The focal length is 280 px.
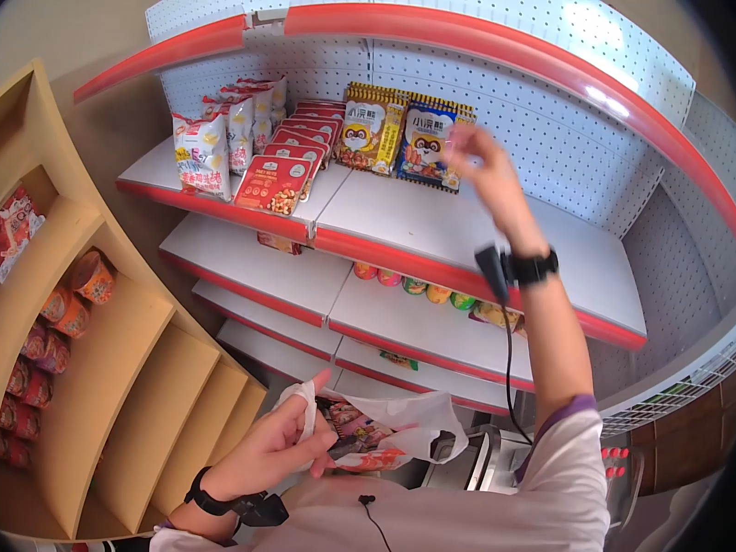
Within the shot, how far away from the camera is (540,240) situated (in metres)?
0.254

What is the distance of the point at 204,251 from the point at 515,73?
957mm

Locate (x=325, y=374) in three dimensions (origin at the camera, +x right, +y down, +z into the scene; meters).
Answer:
(-0.041, 0.098, 0.267)

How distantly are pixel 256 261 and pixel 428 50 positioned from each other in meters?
0.710

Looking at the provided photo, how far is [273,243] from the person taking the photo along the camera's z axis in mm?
800

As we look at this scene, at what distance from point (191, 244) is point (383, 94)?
29.10 inches

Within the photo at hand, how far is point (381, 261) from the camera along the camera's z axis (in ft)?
1.397

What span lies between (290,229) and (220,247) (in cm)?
48.3

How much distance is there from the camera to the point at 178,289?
989mm

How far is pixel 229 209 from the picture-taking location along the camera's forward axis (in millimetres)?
463

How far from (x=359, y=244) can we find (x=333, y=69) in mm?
387

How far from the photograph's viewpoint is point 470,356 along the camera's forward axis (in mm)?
687

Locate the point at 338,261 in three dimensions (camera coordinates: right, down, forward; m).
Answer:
(-0.084, -0.042, 0.801)

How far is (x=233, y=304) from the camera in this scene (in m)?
1.002

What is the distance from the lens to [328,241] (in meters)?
0.435

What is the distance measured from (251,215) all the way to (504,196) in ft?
1.310

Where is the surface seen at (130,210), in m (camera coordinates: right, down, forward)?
(-0.815, -0.228, 0.699)

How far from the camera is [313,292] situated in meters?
0.753
